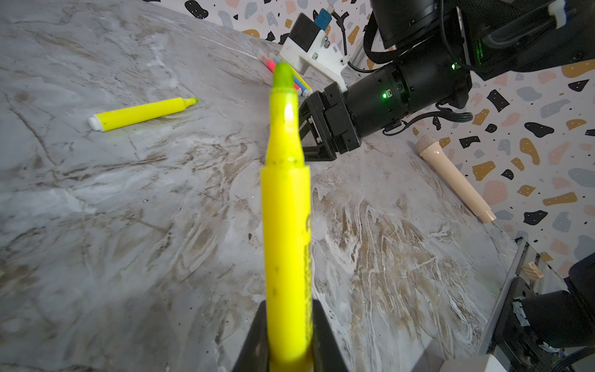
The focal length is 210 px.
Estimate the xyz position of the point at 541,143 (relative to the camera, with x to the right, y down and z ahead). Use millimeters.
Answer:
(583, -116, 495)

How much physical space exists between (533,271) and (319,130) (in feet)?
1.794

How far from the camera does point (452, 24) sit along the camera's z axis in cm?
18.1

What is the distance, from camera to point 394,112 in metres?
0.217

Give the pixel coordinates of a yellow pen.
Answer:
(287, 225)

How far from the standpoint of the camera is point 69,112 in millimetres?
207

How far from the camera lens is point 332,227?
273mm

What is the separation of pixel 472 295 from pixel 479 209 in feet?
0.804

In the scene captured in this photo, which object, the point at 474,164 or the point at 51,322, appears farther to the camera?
the point at 474,164

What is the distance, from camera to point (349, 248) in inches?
10.45

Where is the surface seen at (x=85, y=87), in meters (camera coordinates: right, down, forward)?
(-0.230, -0.111, 0.231)

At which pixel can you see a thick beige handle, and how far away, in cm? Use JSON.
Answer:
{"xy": [454, 180], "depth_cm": 50.1}

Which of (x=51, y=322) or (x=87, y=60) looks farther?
(x=87, y=60)

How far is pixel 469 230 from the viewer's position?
437mm

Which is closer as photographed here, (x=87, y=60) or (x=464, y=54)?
(x=464, y=54)

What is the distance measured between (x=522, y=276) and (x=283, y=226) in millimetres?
610

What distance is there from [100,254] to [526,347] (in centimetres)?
50.7

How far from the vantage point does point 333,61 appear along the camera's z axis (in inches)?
9.33

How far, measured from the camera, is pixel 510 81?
1.697 feet
